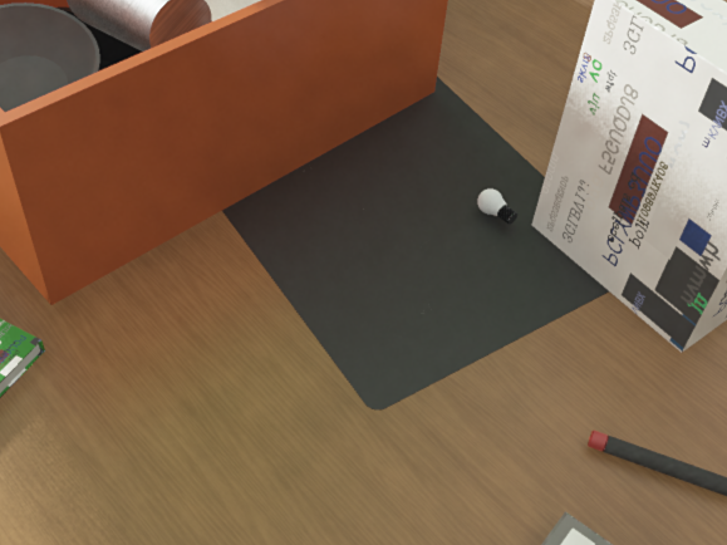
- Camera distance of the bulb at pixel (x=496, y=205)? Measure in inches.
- That's 30.1 inches.
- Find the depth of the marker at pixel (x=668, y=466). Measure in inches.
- Somewhere near 24.5 inches.
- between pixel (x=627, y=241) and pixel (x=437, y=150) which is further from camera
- The farther one is pixel (x=437, y=150).
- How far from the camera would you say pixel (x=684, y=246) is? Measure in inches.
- Roughly 25.5 inches from the viewpoint.
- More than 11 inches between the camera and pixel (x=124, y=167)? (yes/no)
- yes
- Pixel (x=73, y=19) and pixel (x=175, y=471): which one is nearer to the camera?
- Going with pixel (x=175, y=471).
